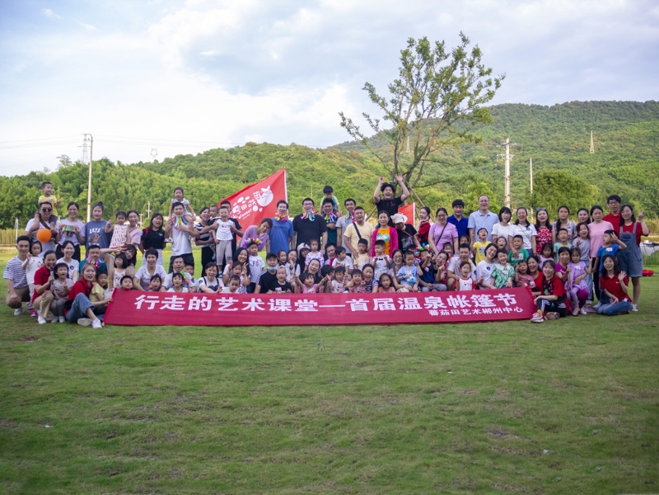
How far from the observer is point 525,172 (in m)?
57.9

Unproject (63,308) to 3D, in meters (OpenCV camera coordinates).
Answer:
(-3.83, 0.87, 8.42)

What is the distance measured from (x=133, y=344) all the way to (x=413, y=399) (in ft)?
12.2

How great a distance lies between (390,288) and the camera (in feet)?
29.7

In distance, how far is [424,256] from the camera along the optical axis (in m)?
9.58

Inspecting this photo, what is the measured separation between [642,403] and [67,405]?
4.69 meters

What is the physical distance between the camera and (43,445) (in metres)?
4.09

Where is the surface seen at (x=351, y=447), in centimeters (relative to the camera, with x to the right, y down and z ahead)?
(15, 137, 401)

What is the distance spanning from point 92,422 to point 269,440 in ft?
4.65

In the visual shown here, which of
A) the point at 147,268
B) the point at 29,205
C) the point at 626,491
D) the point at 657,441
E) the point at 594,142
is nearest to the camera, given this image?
the point at 626,491

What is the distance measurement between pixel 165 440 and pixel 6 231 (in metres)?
40.8

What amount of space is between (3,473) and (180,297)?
491 centimetres

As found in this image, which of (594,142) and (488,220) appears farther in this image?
(594,142)

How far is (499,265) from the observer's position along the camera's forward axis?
9016 millimetres

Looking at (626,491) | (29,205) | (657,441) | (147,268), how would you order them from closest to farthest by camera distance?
(626,491) < (657,441) < (147,268) < (29,205)

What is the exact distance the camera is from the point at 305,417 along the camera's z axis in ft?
15.0

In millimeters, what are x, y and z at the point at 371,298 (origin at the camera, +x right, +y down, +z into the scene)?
(624, 745, 8609)

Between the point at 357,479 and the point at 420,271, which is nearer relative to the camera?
the point at 357,479

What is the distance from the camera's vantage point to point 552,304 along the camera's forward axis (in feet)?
27.9

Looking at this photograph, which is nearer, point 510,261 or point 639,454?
point 639,454

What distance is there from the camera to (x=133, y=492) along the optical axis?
3441mm

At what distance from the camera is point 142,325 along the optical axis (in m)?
8.17

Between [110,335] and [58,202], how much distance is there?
423cm
